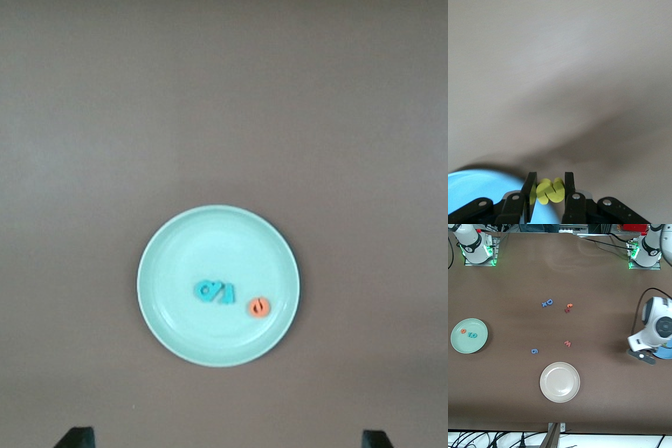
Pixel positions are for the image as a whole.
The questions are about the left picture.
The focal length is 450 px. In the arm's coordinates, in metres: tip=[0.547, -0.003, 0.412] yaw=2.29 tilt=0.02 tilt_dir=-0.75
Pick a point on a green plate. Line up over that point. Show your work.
Green plate: at (178, 316)
Going straight down, the gripper lands at: (258, 284)
Gap right in the picture ≈ -0.102 m
Gap up in the picture ≈ -0.039 m
Picture right, in the arm's axes = (cos(yaw), sin(yaw)) = (cos(2.29), sin(2.29)) = (-0.659, 0.752)
Picture up, in the arm's axes = (-sin(yaw), cos(yaw)) = (-0.752, -0.659)
Move = gap right × picture right + gap up × picture up = -0.102 × (-0.659, 0.752) + (-0.039) × (-0.752, -0.659) = (0.097, -0.051) m
Goal = tip + move = (0.547, -0.003) + (0.097, -0.051) = (0.644, -0.054) m
Length of the move = √(0.097² + (-0.051)²) = 0.110 m
Lined up before moving (within 0.02 m)? 0.110 ≥ 0.02, so no
